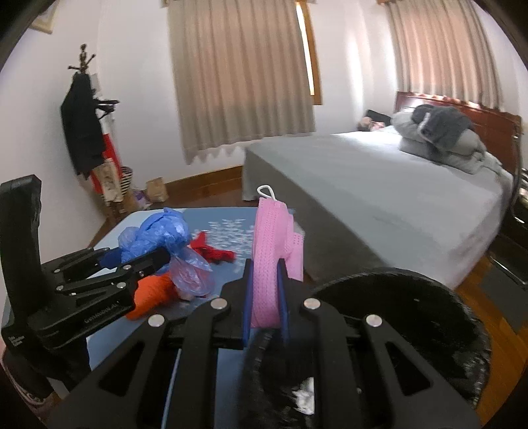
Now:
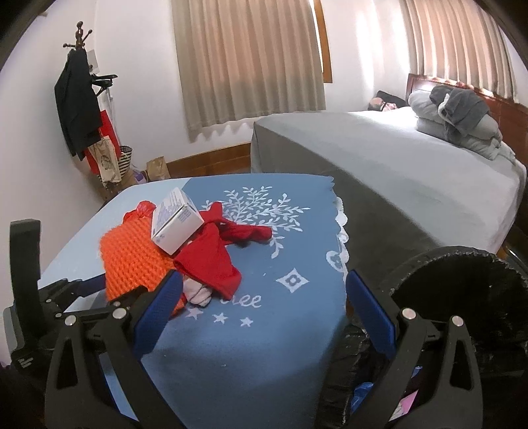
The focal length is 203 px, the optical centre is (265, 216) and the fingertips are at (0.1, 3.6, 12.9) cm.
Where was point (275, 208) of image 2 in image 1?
[243, 237]
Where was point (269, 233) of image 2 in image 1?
[234, 256]
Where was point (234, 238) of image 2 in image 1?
[212, 259]
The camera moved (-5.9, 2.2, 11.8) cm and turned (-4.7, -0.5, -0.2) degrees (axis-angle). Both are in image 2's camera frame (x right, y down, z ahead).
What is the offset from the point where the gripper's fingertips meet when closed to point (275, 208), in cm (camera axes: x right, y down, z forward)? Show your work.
Same point in image 1: (243, 237)
Lens distortion: small
Without the rotation = (243, 237) rotated by (4.7, 0.5, 0.2) degrees = (245, 220)
Disparity in x = 245 − 275 = -30 px
Pixels from centre = 245 − 265 = -20 px
Depth = (focal length × move right − pixels from centre × move ahead) ÷ disparity = (203 × (-5.9) − (-20) × 11.8) ÷ (-30) = (-1197.7 − (-236)) ÷ (-30) = -961.7 ÷ (-30) = 32.1 cm
Right of the camera = (x − centre x) × depth ÷ focal length = (275 − 265) × 32.1 ÷ 203 = 1.6 cm
Down from the camera = (y − centre y) × depth ÷ focal length = (208 − 216) × 32.1 ÷ 203 = -1.3 cm
Offset = (right, down, depth) − fingertips = (1.6, -1.3, 32.1) − (0.1, 3.6, 12.9) = (1.5, -4.9, 19.2) cm
Would the fingertips close on that exact spot? no
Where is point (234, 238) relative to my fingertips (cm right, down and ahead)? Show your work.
Same point in image 1: (212, 259)
Lens distortion: too large to triangulate
Depth ≈ 26.2 cm
Right of the camera = (x − centre x) × depth ÷ focal length = (234 − 265) × 26.2 ÷ 203 = -4.0 cm
Down from the camera = (y − centre y) × depth ÷ focal length = (238 − 216) × 26.2 ÷ 203 = 2.8 cm
Offset = (right, down, depth) − fingertips = (-4.0, 2.8, 26.2) − (0.1, 3.6, 12.9) = (-4.1, -0.8, 13.3) cm
Would the fingertips close on that exact spot? no
